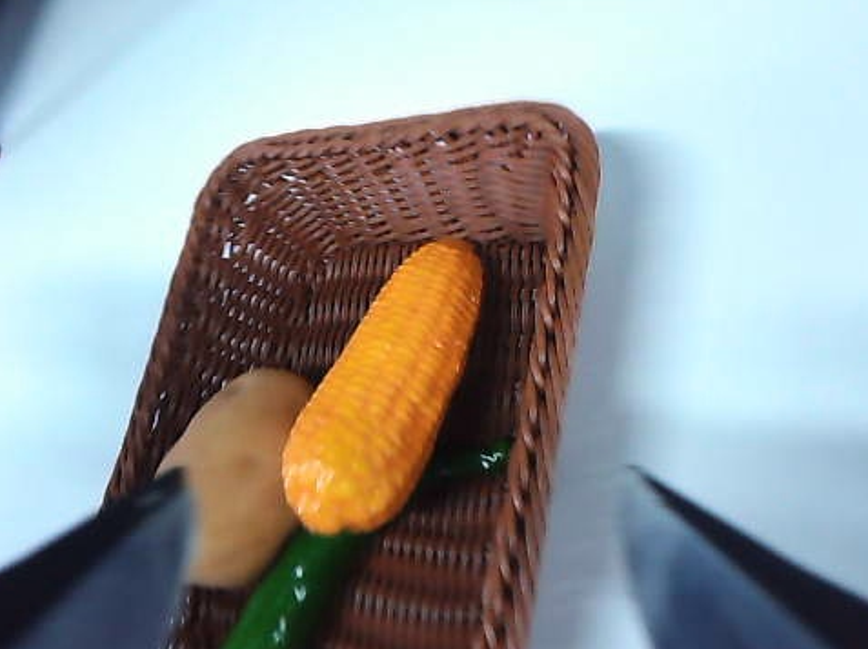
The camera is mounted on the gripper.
Question: Determine the length of the bumpy orange-yellow corn at x=359, y=449.
Answer: 130 millimetres

Question: Looking at the picture, what's the actual width of the bumpy orange-yellow corn at x=359, y=449?
Answer: 44 millimetres

